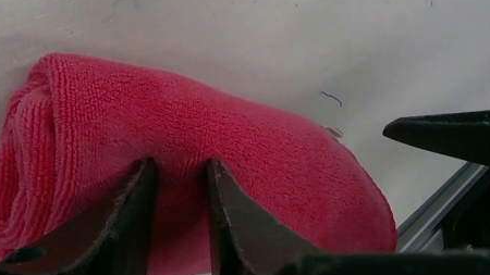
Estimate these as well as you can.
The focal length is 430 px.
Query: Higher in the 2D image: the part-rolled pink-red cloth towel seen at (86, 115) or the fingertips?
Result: The part-rolled pink-red cloth towel seen at (86, 115) is higher in the 2D image.
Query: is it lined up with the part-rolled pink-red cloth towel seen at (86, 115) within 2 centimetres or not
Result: nope
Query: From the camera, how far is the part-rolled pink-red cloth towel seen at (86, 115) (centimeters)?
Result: Estimated at 13.1 centimetres.
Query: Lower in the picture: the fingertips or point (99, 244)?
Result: Point (99, 244) is lower in the picture.
